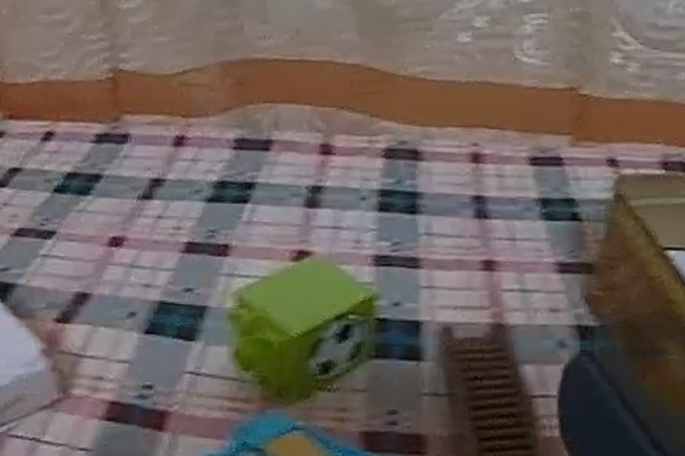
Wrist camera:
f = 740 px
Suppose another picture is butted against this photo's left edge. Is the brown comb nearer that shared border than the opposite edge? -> no
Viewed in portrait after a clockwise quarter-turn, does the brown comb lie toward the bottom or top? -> bottom
